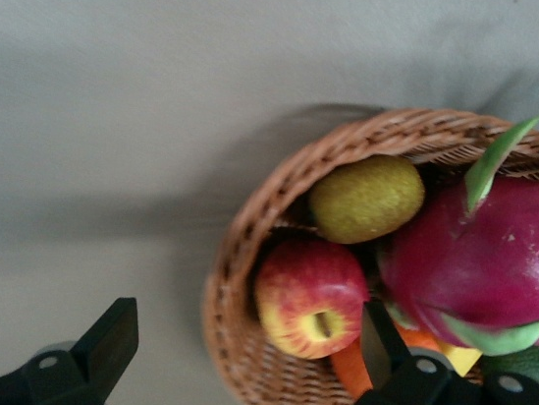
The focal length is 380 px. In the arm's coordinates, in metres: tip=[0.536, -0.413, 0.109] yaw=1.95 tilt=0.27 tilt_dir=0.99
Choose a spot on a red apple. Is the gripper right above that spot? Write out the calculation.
Red apple: pixel (311, 292)
Spot straight below the gripper: (241, 269)
Error right in the picture ~ 0.038 m
Error up in the picture ~ -0.017 m
Picture right, in the arm's axes = (cos(yaw), sin(yaw)) = (cos(1.95), sin(1.95)) = (-0.370, 0.929)
Picture up, in the arm's axes = (-sin(yaw), cos(yaw)) = (-0.929, -0.370)
Move = error right * picture right + error up * picture up = 0.038 * (-0.370, 0.929) + (-0.017) * (-0.929, -0.370) = (0.002, 0.042) m
Goal = tip + move = (0.536, -0.413) + (0.002, 0.042) = (0.538, -0.371) m
Length of the move = sqrt(0.002**2 + 0.042**2) = 0.042 m
Lined up (within 0.02 m)? 0.042 >= 0.02, so no
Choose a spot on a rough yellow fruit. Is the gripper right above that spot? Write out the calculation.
Rough yellow fruit: pixel (365, 199)
Spot straight below the gripper: (241, 269)
Error right in the picture ~ 0.068 m
Error up in the picture ~ 0.035 m
Picture right, in the arm's axes = (cos(yaw), sin(yaw)) = (cos(1.95), sin(1.95)) = (-0.370, 0.929)
Picture up, in the arm's axes = (-sin(yaw), cos(yaw)) = (-0.929, -0.370)
Move = error right * picture right + error up * picture up = 0.068 * (-0.370, 0.929) + 0.035 * (-0.929, -0.370) = (-0.058, 0.050) m
Goal = tip + move = (0.536, -0.413) + (-0.058, 0.050) = (0.478, -0.363) m
Length of the move = sqrt((-0.058)**2 + 0.050**2) = 0.077 m
Lined up (within 0.02 m)? 0.077 >= 0.02, so no
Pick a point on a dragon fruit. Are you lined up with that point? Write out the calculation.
Dragon fruit: pixel (483, 270)
Spot straight below the gripper: (241, 269)
Error right in the picture ~ 0.120 m
Error up in the picture ~ 0.004 m
Picture right, in the arm's axes = (cos(yaw), sin(yaw)) = (cos(1.95), sin(1.95)) = (-0.370, 0.929)
Picture up, in the arm's axes = (-sin(yaw), cos(yaw)) = (-0.929, -0.370)
Move = error right * picture right + error up * picture up = 0.120 * (-0.370, 0.929) + 0.004 * (-0.929, -0.370) = (-0.048, 0.110) m
Goal = tip + move = (0.536, -0.413) + (-0.048, 0.110) = (0.488, -0.303) m
Length of the move = sqrt((-0.048)**2 + 0.110**2) = 0.120 m
Lined up (within 0.02 m)? 0.120 >= 0.02, so no
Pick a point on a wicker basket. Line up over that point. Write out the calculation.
Wicker basket: pixel (446, 140)
Spot straight below the gripper: (241, 269)
Error right in the picture ~ 0.113 m
Error up in the picture ~ 0.065 m
Picture right, in the arm's axes = (cos(yaw), sin(yaw)) = (cos(1.95), sin(1.95)) = (-0.370, 0.929)
Picture up, in the arm's axes = (-sin(yaw), cos(yaw)) = (-0.929, -0.370)
Move = error right * picture right + error up * picture up = 0.113 * (-0.370, 0.929) + 0.065 * (-0.929, -0.370) = (-0.102, 0.081) m
Goal = tip + move = (0.536, -0.413) + (-0.102, 0.081) = (0.434, -0.332) m
Length of the move = sqrt((-0.102)**2 + 0.081**2) = 0.130 m
Already lined up (within 0.02 m)? 0.130 >= 0.02, so no
